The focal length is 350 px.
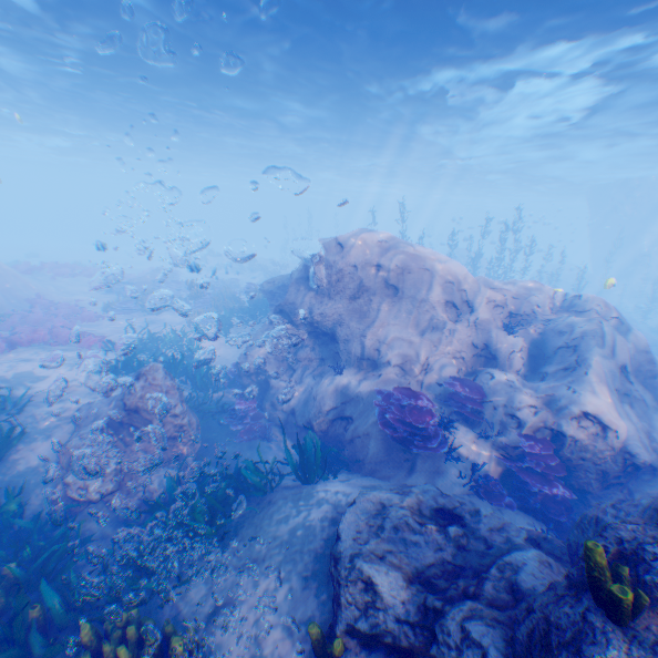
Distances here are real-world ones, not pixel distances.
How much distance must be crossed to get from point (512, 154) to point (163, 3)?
2736cm

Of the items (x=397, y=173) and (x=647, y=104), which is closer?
(x=647, y=104)

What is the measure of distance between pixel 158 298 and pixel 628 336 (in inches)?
916

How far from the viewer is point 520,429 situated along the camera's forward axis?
776 centimetres

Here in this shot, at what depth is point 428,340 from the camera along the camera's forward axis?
10.0 metres

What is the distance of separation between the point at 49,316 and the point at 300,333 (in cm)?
1614

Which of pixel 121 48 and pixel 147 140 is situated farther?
pixel 147 140

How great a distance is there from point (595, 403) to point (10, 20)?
77.8 ft

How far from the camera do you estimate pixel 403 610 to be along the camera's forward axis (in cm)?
410

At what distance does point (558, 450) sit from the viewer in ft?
25.0

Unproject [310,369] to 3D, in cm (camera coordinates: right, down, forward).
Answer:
(-57, 128, 1142)

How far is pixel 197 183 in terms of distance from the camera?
71352 millimetres

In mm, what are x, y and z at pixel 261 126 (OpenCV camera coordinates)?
(-4991, -15217, 26433)

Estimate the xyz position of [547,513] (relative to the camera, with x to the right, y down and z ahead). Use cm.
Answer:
(420, 353, 678)

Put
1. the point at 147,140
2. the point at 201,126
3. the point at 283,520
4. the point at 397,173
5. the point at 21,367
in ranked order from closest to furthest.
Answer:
the point at 283,520
the point at 21,367
the point at 201,126
the point at 147,140
the point at 397,173

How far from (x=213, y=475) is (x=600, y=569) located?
702 centimetres

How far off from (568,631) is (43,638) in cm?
616

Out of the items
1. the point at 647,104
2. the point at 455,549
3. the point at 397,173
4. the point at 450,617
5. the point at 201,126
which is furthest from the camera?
the point at 397,173

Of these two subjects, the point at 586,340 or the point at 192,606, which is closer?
the point at 192,606

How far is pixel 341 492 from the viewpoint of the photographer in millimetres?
6814

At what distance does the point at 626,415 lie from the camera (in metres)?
8.04

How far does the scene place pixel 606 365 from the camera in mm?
8577

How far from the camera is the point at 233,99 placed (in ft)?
68.6
